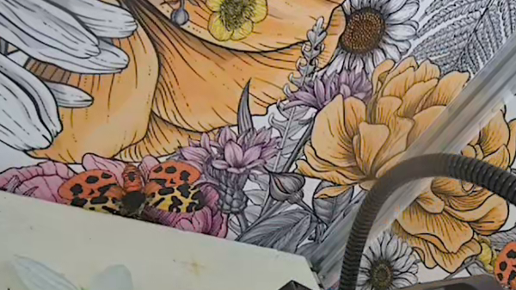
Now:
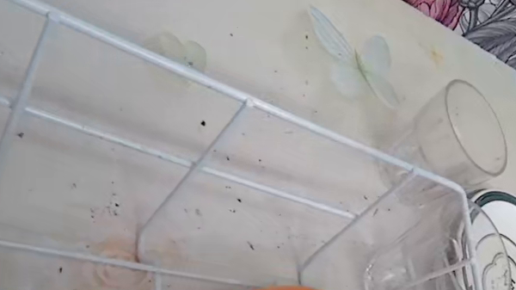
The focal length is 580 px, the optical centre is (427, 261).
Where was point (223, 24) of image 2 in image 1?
out of view
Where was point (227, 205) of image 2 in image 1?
out of view
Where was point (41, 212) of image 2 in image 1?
out of view
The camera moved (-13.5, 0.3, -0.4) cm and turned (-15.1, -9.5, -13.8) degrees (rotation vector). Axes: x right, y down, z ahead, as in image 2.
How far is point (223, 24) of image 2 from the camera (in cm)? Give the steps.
Same point in image 1: out of view, so can't triangulate
Estimated depth ≈ 43.5 cm
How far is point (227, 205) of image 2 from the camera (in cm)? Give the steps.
Same point in image 1: out of view, so can't triangulate
Estimated depth ≈ 38.6 cm
